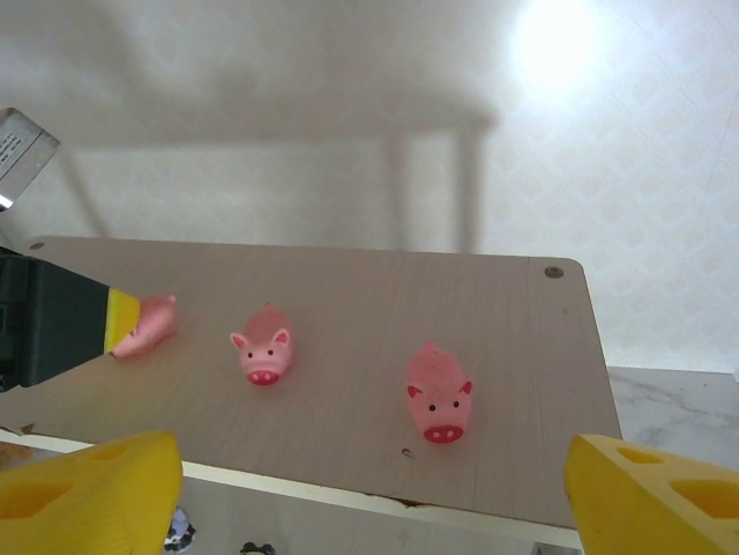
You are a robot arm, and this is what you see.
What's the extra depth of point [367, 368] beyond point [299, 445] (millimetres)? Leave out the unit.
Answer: 37
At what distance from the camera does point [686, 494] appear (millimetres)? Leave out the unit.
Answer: 68
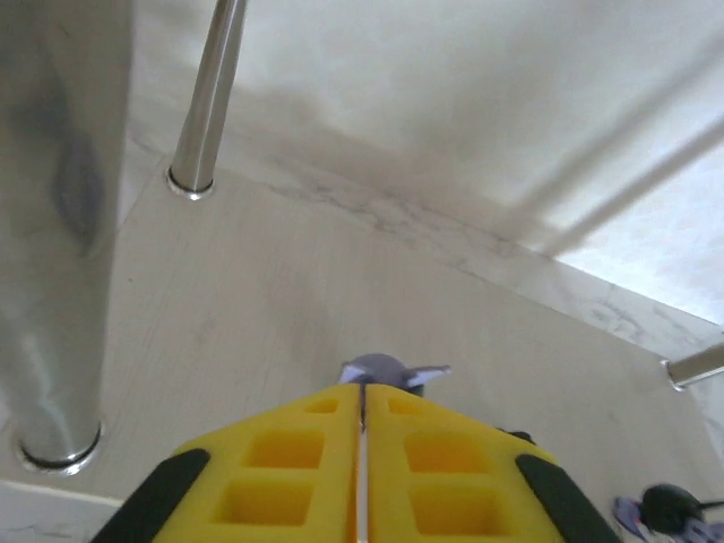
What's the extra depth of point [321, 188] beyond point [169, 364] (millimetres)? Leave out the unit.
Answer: 219
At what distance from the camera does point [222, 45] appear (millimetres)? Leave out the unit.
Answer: 196
